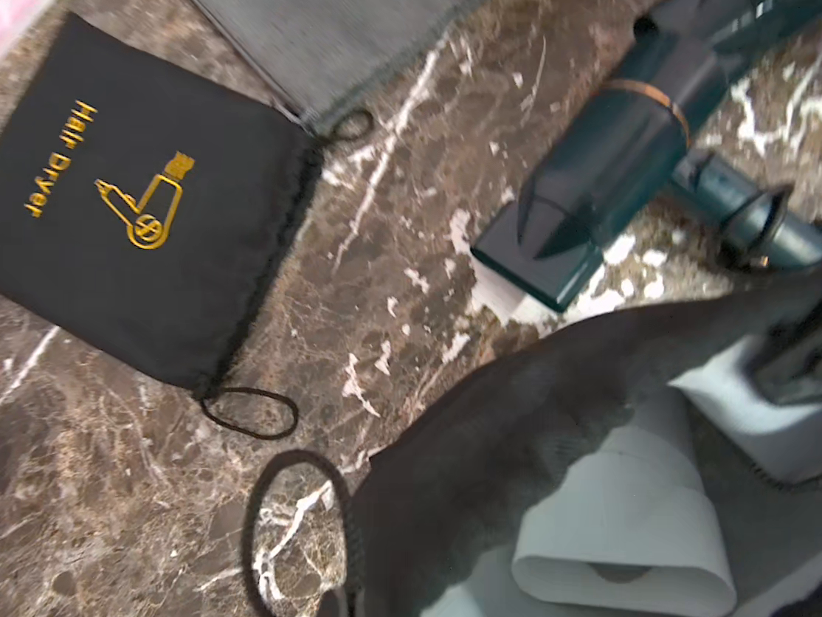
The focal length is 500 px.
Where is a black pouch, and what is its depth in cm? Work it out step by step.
Position in the image: (137, 204)
Edges: (108, 353), (249, 98)
Apparent size = √((249 - 108)² + (353 - 98)²) = 291 px
Real size ≈ 19.9 cm
Distance = focal length · real size / apparent size = 500 · 19.9 / 291 = 34.2 cm
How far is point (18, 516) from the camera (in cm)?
35.0
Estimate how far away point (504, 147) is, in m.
0.353
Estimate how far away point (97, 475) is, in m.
0.348
